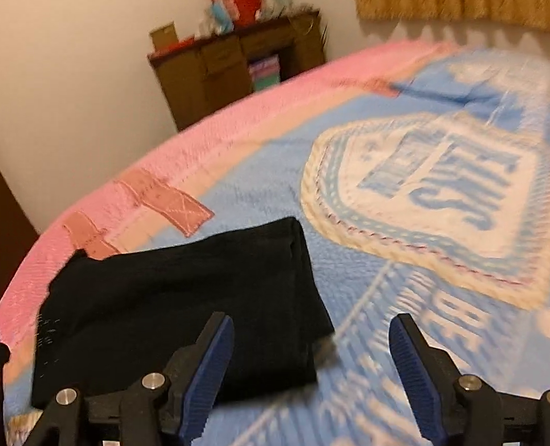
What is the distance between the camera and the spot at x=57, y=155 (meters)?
From the viewpoint of this photo, the spot at x=57, y=155 is 1.61 m away.

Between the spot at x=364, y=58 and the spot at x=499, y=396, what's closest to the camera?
Of the spot at x=364, y=58 and the spot at x=499, y=396, the lower depth value goes to the spot at x=499, y=396.

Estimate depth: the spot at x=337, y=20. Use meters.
The camera sees the spot at x=337, y=20 at a depth of 2.00 m.

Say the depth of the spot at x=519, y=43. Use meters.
The distance between the lens and the spot at x=519, y=43 is 1.22 m.

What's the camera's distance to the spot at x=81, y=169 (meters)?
Looking through the camera, the spot at x=81, y=169 is about 1.76 m away.

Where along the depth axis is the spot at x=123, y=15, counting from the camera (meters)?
Relative to the camera, the spot at x=123, y=15 sits at a depth of 1.58 m.

